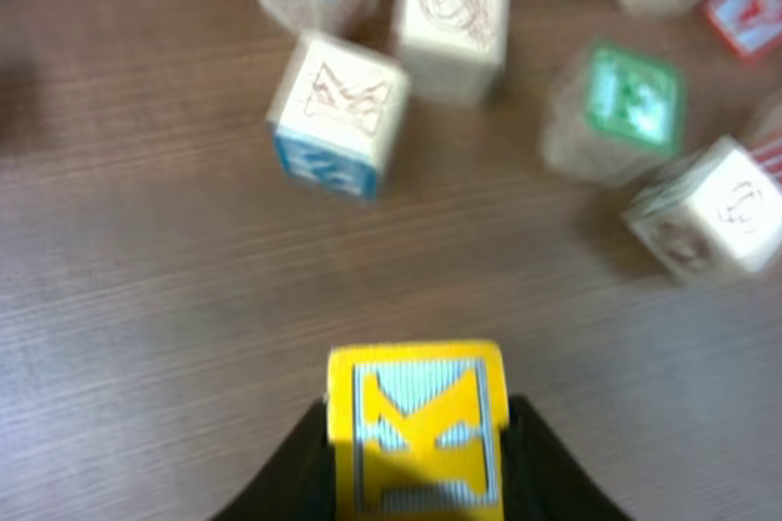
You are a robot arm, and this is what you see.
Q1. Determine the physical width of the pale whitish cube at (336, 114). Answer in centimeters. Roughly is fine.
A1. Maybe 3 centimeters.

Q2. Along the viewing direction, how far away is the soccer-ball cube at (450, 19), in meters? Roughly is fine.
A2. 0.14 meters.

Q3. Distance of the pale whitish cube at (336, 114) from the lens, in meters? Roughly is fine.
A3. It's roughly 0.13 meters from the lens.

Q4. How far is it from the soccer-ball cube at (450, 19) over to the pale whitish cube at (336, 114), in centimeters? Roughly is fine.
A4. roughly 5 centimeters

